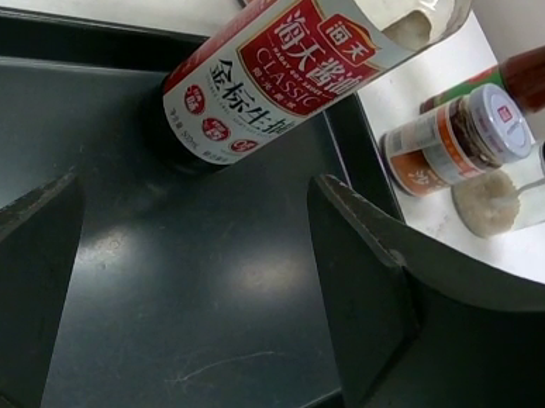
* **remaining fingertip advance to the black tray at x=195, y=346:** 1 cm
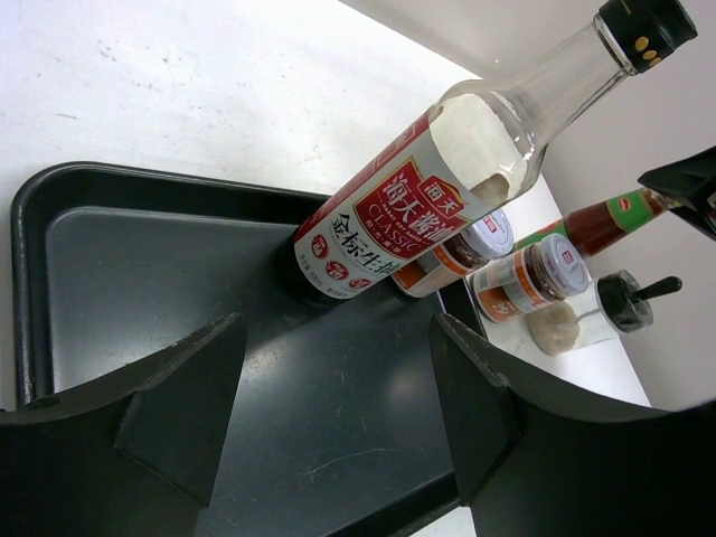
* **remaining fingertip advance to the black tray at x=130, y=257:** 9 cm
